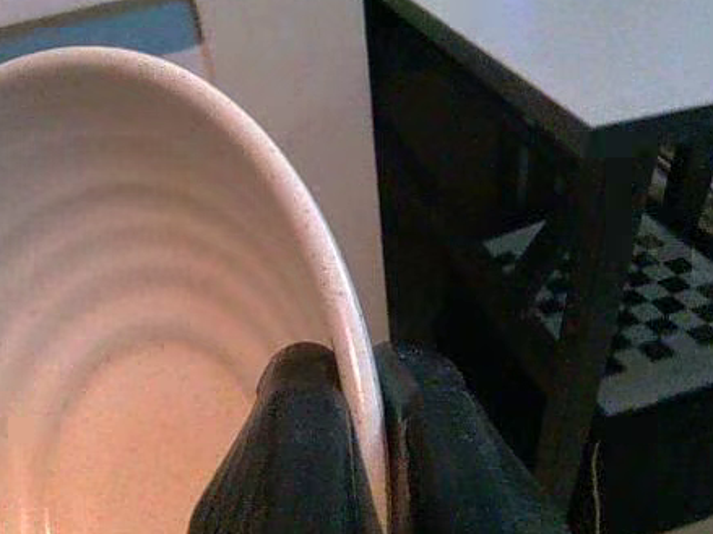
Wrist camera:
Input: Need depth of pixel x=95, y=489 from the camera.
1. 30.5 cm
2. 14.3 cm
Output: 2.
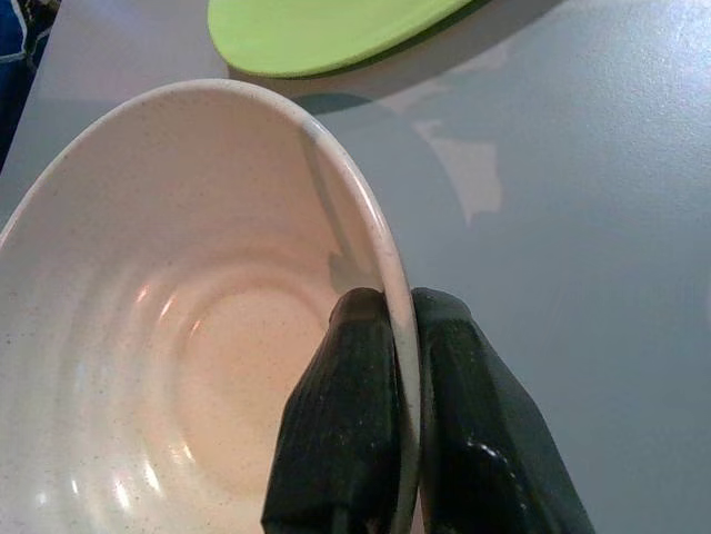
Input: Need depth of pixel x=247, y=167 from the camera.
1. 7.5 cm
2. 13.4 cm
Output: 2.
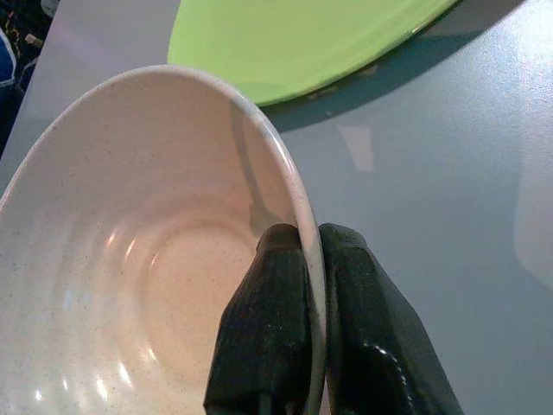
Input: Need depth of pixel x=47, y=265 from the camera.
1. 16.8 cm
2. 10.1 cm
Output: 1.
